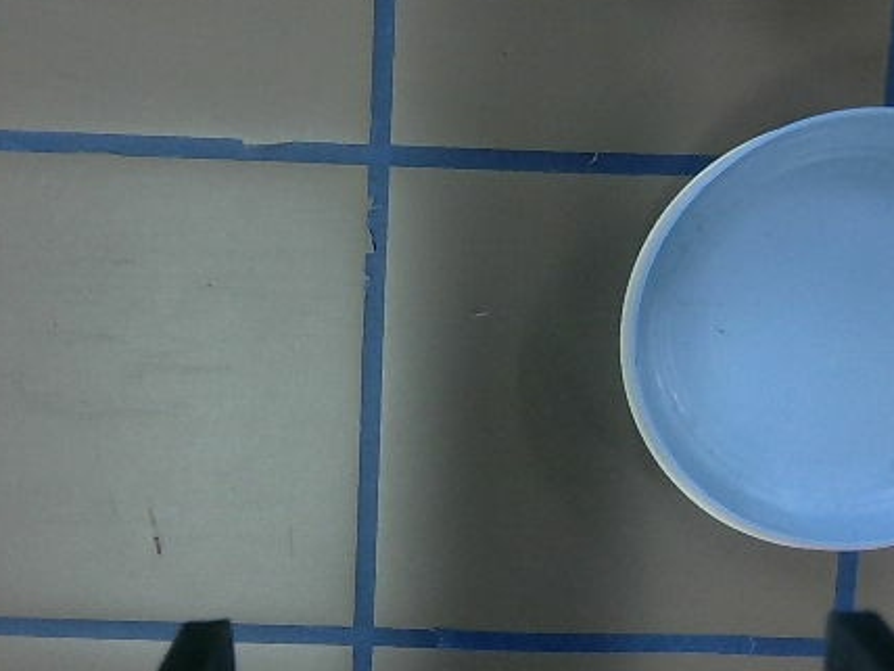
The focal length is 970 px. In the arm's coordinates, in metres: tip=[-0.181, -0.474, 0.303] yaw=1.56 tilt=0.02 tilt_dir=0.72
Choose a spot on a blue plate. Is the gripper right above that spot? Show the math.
Blue plate: pixel (857, 333)
Going straight down, the gripper lands at: (467, 331)
Gap right in the image ≈ 0.191 m
Gap up in the image ≈ -0.003 m
Image right, in the arm's axes = (cos(yaw), sin(yaw)) = (cos(1.56), sin(1.56)) = (0.011, 1.000)
Image up, in the arm's axes = (-sin(yaw), cos(yaw)) = (-1.000, 0.011)
Move = gap right · image right + gap up · image up = 0.191 · (0.011, 1.000) + (-0.003) · (-1.000, 0.011) = (0.005, 0.191) m
Target = tip + move = (-0.181, -0.474) + (0.005, 0.191) = (-0.176, -0.283) m
Distance to move = √(0.005² + 0.191²) = 0.191 m
Lined up (within 0.02 m)? 0.191 ≥ 0.02, so no
